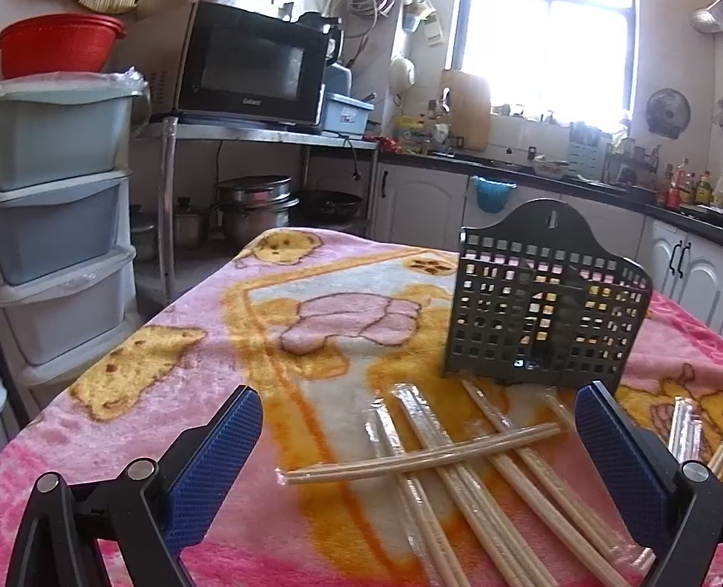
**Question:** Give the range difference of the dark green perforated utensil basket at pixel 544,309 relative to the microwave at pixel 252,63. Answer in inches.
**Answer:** about -17 inches

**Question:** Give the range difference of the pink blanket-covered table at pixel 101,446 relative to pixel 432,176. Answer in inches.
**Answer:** about -56 inches

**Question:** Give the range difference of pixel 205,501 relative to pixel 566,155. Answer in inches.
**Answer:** about -68 inches

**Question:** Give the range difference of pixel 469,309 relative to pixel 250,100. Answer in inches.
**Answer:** about -19 inches

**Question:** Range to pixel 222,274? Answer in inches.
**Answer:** about 20 inches

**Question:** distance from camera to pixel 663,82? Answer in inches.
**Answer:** about 56 inches

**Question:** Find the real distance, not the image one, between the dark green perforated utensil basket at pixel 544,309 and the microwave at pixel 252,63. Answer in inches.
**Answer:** about 32 inches

